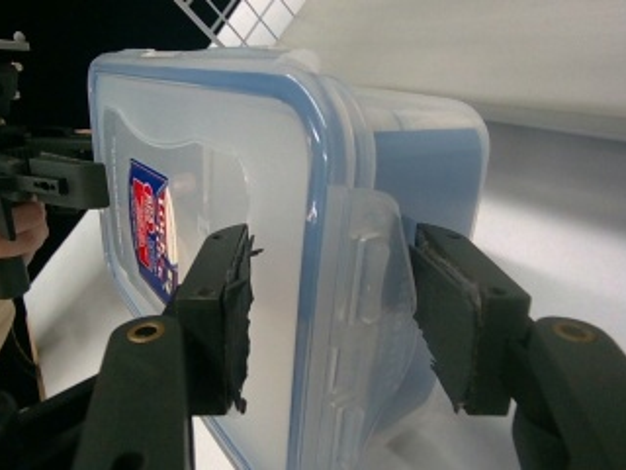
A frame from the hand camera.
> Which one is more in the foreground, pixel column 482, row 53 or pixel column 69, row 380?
pixel column 482, row 53
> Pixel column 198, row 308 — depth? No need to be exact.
about 7 centimetres
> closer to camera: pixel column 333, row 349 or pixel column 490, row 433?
pixel column 333, row 349
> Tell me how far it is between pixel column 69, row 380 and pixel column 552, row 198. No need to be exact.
about 35 centimetres
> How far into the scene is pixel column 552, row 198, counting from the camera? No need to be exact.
about 17 centimetres
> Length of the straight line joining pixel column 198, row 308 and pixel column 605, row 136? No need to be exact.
about 17 centimetres
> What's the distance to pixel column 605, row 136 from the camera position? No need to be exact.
about 17 centimetres
